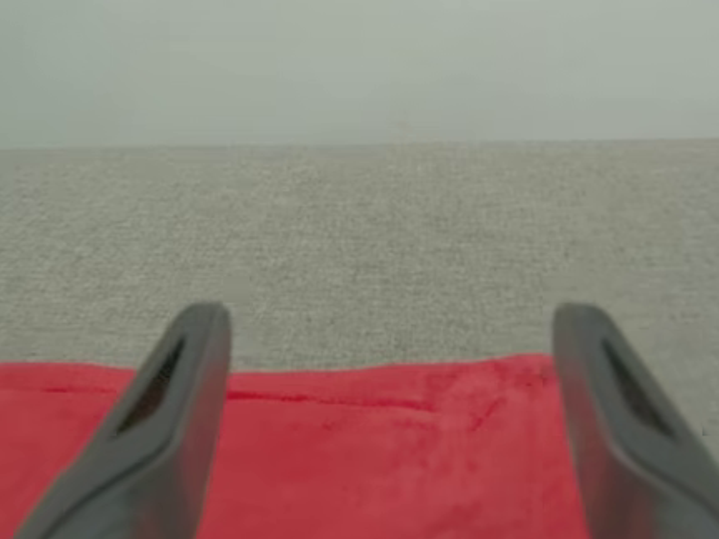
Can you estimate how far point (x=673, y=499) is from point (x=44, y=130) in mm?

582

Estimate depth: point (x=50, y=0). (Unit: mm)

537

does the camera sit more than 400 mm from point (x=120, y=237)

nope

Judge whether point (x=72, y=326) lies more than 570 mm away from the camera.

nope

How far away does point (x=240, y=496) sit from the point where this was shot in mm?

198

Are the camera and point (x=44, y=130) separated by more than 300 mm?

yep

